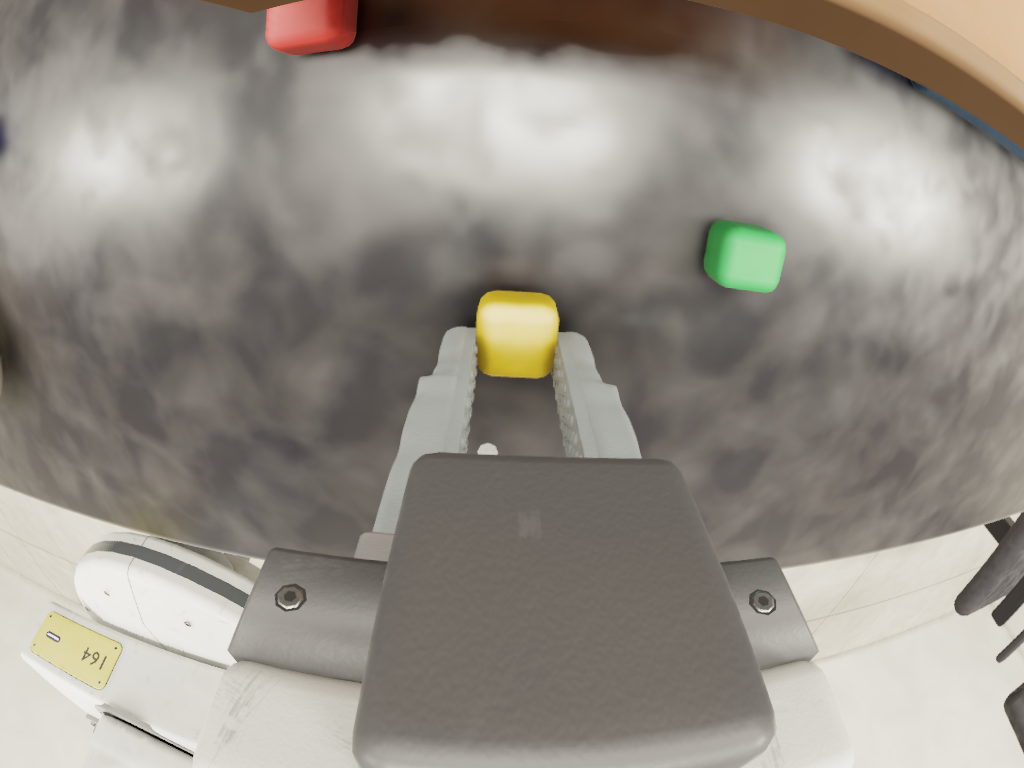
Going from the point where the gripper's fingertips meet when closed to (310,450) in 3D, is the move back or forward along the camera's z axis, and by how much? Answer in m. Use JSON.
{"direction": "forward", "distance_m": 0.046}

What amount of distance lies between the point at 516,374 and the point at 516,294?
28 millimetres

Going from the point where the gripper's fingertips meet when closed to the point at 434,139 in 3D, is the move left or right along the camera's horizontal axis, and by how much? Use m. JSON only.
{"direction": "left", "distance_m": 0.029}

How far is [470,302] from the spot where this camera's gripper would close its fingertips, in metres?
0.03

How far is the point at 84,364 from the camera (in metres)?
0.19

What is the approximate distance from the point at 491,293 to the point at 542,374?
3.4 centimetres

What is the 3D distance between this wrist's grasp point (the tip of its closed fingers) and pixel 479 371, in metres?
0.03

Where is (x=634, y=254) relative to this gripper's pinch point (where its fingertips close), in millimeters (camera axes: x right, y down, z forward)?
(46, -37, 0)

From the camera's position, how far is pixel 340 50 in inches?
5.03

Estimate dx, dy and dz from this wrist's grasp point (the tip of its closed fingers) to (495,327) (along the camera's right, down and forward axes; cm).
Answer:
(-0.7, -0.6, -1.6)

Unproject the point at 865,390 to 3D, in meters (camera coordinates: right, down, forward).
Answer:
(0.191, 0.004, 0.201)

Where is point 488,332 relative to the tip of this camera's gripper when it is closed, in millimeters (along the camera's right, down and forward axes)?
(-9, -5, -15)

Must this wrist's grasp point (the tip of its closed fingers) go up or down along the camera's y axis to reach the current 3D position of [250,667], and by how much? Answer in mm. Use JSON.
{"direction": "down", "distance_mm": 47}

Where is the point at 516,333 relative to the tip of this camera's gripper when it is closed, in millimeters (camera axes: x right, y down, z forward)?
(0, -5, -15)

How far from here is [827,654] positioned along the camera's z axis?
209.3cm

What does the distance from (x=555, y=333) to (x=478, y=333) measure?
0.03 meters

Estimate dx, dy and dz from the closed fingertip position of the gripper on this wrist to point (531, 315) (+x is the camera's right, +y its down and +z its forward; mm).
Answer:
(5, -10, -17)

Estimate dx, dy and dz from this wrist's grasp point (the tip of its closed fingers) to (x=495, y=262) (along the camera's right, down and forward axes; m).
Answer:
(-0.007, -0.033, 0.002)

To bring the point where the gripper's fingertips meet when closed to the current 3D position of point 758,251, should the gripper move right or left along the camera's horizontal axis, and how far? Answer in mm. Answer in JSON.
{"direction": "right", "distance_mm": 87}

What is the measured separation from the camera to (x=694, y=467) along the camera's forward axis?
0.22 meters
